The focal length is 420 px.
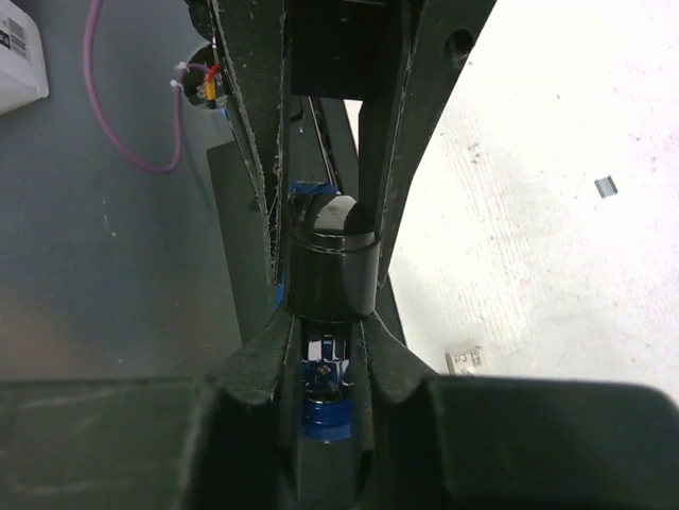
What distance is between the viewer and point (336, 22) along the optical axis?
0.13 metres

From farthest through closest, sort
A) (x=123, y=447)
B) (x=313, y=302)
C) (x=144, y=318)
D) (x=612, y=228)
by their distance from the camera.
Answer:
(x=144, y=318), (x=612, y=228), (x=313, y=302), (x=123, y=447)

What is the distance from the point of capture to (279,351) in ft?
0.31

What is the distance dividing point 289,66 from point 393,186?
45mm

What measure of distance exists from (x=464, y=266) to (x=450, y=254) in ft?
0.06

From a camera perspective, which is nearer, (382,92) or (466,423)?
(466,423)

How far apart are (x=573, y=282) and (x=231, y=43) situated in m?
0.38

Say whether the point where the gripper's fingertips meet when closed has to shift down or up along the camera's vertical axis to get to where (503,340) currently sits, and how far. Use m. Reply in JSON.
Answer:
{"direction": "down", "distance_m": 0.062}

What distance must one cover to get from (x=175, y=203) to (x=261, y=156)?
408mm

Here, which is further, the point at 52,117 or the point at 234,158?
the point at 52,117

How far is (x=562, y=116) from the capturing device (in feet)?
1.38

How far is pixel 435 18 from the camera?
106 mm

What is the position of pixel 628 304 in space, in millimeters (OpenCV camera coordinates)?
(263, 46, 374)

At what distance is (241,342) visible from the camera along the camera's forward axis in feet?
1.44

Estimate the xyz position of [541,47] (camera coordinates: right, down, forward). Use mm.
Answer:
(216, -218, 438)

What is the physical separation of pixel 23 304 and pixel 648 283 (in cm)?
67.9

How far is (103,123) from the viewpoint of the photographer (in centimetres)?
53.2

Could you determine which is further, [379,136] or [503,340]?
[503,340]

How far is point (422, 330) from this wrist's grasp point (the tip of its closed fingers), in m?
0.28

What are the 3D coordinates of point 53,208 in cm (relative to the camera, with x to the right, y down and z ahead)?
(-36.0, -5.7, 52.3)

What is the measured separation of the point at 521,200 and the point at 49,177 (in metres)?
0.57

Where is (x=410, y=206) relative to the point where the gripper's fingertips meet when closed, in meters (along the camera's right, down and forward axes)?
(0.078, -0.067, 0.284)

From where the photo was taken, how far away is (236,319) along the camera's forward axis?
0.45 m

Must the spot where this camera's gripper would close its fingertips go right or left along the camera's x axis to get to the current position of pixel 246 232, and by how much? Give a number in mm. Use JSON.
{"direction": "left", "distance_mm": 97}

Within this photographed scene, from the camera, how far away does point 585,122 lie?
41.3 centimetres

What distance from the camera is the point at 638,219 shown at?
38.6cm

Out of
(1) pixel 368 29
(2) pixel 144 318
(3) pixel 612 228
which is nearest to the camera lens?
(1) pixel 368 29
